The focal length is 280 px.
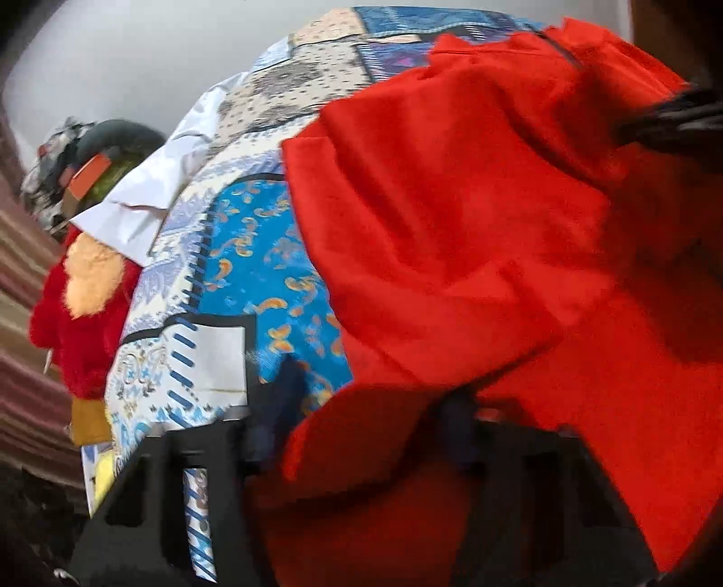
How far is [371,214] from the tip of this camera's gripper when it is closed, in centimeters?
7.4

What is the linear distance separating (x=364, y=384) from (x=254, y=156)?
23.7cm

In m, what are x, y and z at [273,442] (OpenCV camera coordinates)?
(-0.026, 0.044, 0.069)

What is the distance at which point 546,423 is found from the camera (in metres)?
0.077

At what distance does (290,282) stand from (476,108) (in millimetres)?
153

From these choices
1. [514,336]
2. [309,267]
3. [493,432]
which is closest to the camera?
[493,432]

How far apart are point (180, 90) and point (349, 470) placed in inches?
59.20

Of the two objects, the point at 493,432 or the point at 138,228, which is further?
the point at 138,228

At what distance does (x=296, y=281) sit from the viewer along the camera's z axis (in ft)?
0.499

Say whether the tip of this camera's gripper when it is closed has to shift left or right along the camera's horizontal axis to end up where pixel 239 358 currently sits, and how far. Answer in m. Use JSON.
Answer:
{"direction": "left", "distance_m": 0.058}

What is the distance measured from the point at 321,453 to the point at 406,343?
0.050 m

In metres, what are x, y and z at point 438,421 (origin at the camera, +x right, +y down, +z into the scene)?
(0.026, 0.045, 0.086)

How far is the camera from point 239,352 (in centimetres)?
12.2

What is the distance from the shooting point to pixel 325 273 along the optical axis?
4.94 inches

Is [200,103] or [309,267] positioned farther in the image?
[200,103]

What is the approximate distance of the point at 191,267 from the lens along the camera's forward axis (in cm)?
14.8

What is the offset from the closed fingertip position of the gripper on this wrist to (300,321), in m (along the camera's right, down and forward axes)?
(-0.031, -0.019, 0.006)

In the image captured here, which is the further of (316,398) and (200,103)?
(200,103)

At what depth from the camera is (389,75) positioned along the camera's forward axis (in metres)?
0.257

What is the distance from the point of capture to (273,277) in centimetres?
15.3

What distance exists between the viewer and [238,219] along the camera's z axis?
174mm

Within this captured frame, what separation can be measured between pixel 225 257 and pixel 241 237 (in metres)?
0.018

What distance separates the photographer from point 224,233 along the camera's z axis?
167 millimetres

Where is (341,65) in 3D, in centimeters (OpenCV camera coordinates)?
(-2.9, -31.1, 29.0)

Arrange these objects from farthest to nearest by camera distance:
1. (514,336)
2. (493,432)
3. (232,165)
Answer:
(232,165) > (514,336) > (493,432)

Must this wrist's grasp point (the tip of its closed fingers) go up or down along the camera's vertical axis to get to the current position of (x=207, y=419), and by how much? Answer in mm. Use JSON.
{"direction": "down", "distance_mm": 21}

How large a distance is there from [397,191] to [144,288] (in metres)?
0.190
